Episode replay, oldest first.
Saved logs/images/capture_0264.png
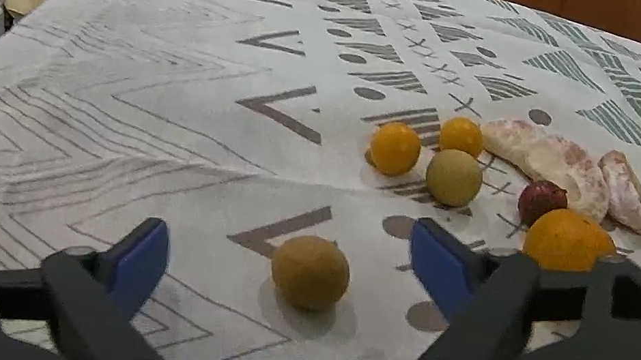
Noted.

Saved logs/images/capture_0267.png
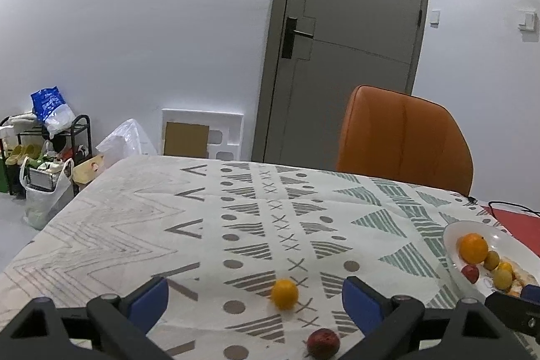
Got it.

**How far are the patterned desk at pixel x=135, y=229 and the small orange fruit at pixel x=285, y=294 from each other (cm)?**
~18.2 cm

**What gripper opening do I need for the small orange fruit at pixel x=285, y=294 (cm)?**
~2.4 cm

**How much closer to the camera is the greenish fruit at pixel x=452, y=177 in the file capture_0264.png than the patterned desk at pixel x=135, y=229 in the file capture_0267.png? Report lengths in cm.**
10.4 cm

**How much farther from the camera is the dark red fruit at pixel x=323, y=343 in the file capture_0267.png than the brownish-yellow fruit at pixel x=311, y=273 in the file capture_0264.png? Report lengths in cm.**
5.0 cm

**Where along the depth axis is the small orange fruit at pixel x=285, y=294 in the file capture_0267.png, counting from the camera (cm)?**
~25.5 cm

